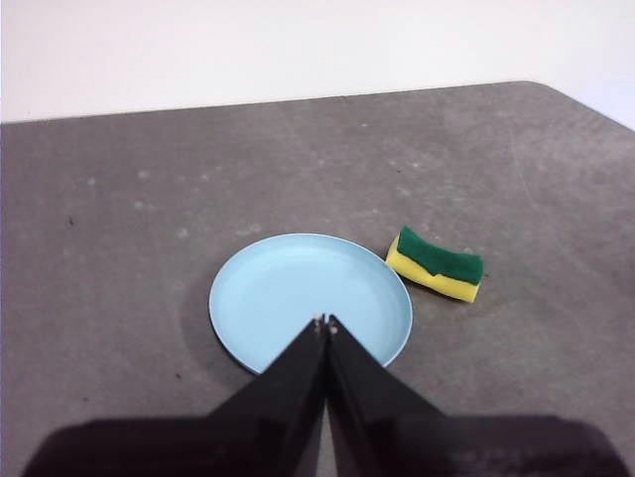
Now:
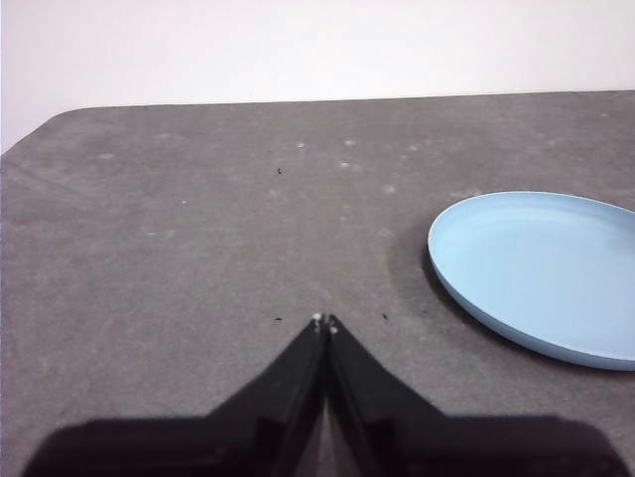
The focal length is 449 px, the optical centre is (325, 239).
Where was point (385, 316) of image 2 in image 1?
[178, 376]
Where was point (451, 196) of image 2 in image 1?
[237, 234]
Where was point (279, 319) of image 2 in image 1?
[86, 399]
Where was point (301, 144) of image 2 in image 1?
[92, 181]
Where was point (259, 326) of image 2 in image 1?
[68, 411]
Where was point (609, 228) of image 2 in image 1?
[347, 258]
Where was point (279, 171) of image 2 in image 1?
[71, 221]
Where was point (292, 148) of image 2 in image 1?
[83, 187]
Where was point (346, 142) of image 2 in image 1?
[140, 174]
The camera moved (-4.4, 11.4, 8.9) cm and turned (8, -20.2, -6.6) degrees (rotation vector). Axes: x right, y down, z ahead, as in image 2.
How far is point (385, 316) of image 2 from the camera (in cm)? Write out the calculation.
Match in image 1: (178, 376)
Lens distortion: small
Corrected for the turn = (178, 376) rotated by (-8, 20.2, 6.6) degrees = (320, 429)
Parallax in y = 429 − 316 = 113 px
Pixels from centre = 429 − 239 = 190 px
Depth = (focal length × move down − pixels from centre × move ahead) ÷ parallax = (449 × 11.4 − 190 × 8.9) ÷ 113 = (5118.6 − 1691) ÷ 113 = 3427.6 ÷ 113 = 30.3 cm
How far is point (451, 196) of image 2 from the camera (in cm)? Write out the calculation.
Match in image 1: (237, 234)
Lens distortion: small
Corrected for the turn = (237, 234) rotated by (-8, 20.2, 6.6) degrees = (394, 296)
Parallax in y = 296 − 196 = 100 px
Pixels from centre = 296 − 239 = 57 px
Depth = (focal length × move down − pixels from centre × move ahead) ÷ parallax = (449 × 11.4 − 57 × 8.9) ÷ 100 = (5118.6 − 507.3) ÷ 100 = 4611.3 ÷ 100 = 46.1 cm
